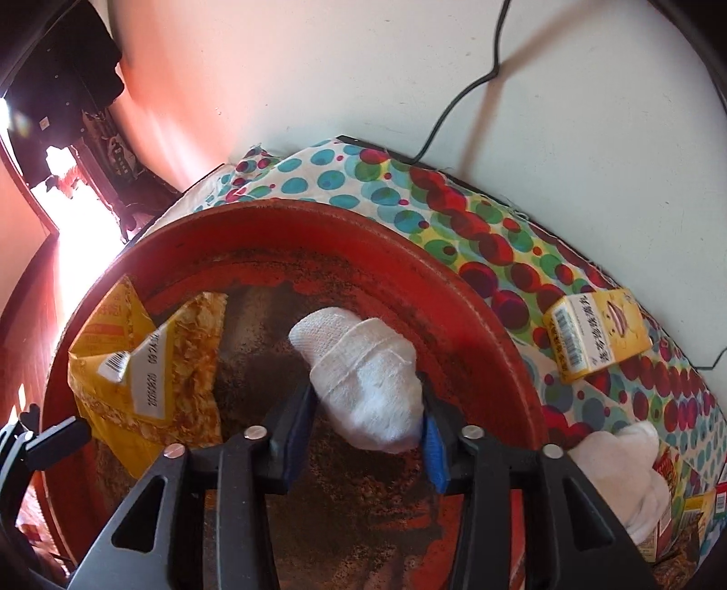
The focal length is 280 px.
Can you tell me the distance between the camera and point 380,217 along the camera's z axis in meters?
0.196

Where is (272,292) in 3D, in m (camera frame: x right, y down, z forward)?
(-0.055, -0.009, 0.162)

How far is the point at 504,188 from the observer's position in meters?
0.225

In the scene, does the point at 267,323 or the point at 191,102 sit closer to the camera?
the point at 267,323

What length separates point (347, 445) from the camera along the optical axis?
123 mm

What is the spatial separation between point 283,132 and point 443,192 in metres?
0.304

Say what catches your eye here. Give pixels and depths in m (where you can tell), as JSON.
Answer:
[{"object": "black cable", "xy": [460, 95]}, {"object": "dotted cloth", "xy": [454, 204], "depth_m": 0.199}, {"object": "rolled white sock", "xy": [363, 376], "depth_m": 0.095}, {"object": "small yellow box", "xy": [595, 336], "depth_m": 0.123}, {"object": "packet", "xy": [136, 363], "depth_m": 0.072}]

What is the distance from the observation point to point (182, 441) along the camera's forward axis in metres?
0.081

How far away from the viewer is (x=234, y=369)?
0.141 metres

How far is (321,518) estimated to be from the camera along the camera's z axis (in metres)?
0.105

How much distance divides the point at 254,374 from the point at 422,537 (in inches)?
4.78

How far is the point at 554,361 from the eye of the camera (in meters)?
0.139

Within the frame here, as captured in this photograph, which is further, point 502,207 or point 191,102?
point 191,102

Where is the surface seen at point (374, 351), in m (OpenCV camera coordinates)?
(0.004, 0.016, 0.099)

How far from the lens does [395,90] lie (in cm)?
21.2

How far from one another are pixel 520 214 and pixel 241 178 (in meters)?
0.320

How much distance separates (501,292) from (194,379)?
172mm

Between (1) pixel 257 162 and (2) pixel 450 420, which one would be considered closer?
(2) pixel 450 420
